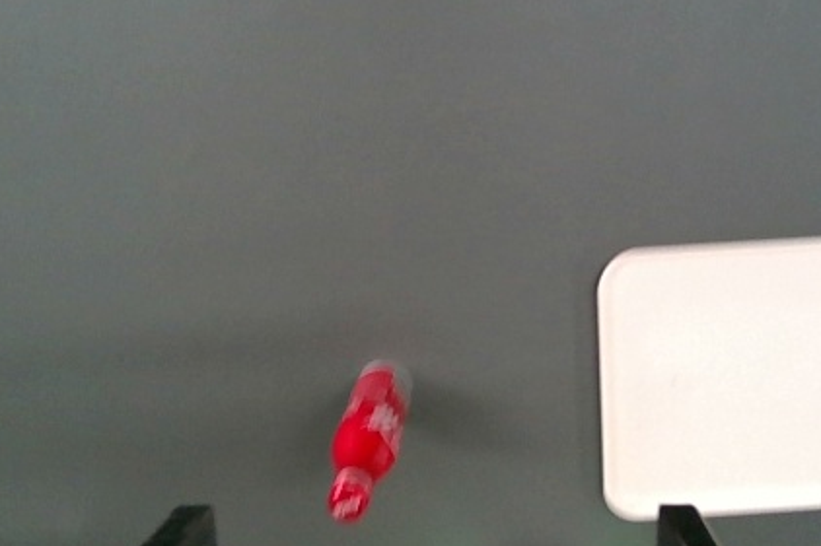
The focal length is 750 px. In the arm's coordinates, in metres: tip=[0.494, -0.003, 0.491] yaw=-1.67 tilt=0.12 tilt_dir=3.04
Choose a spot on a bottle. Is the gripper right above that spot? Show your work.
Bottle: pixel (370, 434)
Spot straight below the gripper: (466, 179)
Gap right in the image: about -0.076 m
Gap up in the image: about -0.177 m
Image right, in the arm's axes = (cos(yaw), sin(yaw)) = (cos(-1.67), sin(-1.67)) = (-0.099, -0.995)
Image up, in the arm's axes = (-sin(yaw), cos(yaw)) = (0.995, -0.099)
Move = gap right * image right + gap up * image up = -0.076 * (-0.099, -0.995) + (-0.177) * (0.995, -0.099) = (-0.169, 0.093) m
New position = tip + move = (0.494, -0.003) + (-0.169, 0.093) = (0.325, 0.090) m
Distance to move = sqrt((-0.169)^2 + 0.093^2) = 0.193 m
Lined up (within 0.02 m)? 0.193 >= 0.02, so no
